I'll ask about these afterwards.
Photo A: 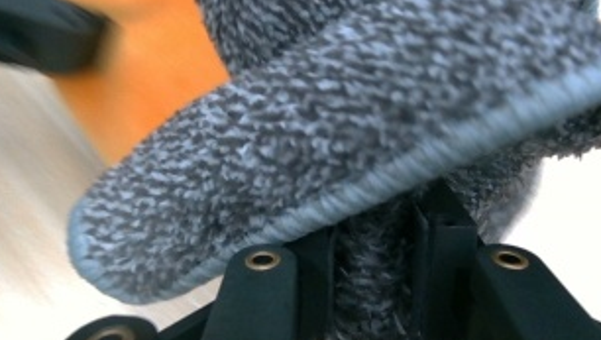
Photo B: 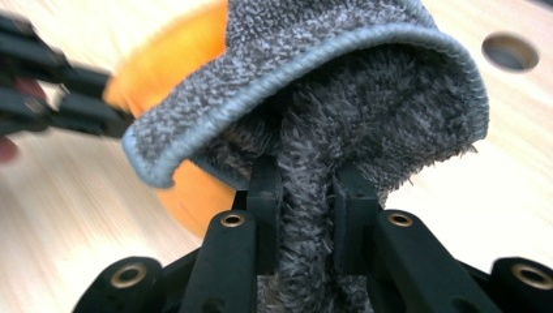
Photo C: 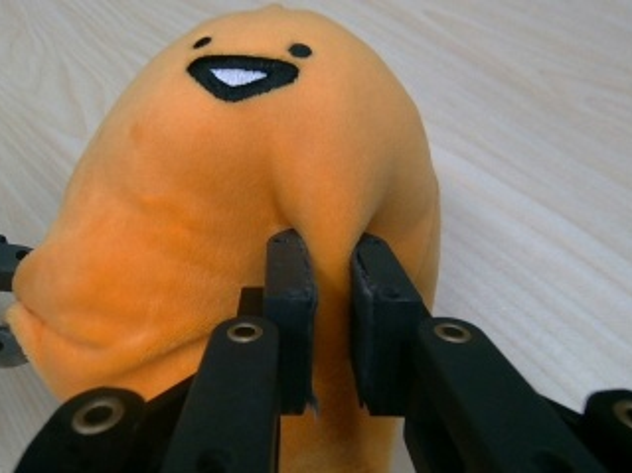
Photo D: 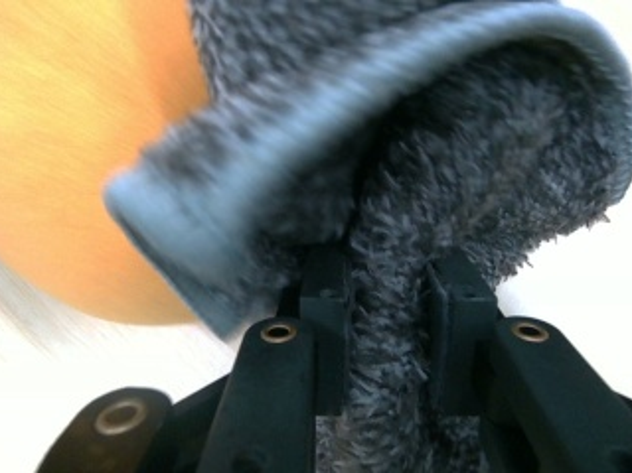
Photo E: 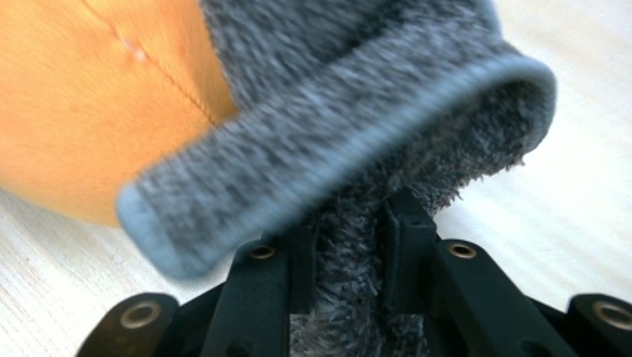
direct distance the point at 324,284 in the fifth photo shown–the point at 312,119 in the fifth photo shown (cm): 4.2
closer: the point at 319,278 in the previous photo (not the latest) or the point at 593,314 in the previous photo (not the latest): point at 319,278 in the previous photo (not the latest)
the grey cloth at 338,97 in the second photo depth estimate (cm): 8.6
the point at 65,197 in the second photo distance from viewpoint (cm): 22.0
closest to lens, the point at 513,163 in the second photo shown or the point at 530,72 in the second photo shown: point at 513,163 in the second photo shown
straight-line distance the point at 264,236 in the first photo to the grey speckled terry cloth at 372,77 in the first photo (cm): 3.3
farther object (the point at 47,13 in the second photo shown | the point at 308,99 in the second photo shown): point at 47,13 in the second photo shown
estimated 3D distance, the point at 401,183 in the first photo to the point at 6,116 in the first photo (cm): 21.0
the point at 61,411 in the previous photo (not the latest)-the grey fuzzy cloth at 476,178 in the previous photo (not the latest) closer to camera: grey fuzzy cloth at 476,178 in the previous photo (not the latest)
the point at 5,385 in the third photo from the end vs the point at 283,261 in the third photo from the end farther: point at 5,385 in the third photo from the end
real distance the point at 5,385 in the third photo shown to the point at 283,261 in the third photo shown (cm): 17.3
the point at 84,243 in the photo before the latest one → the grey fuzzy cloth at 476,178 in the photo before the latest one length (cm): 9.5
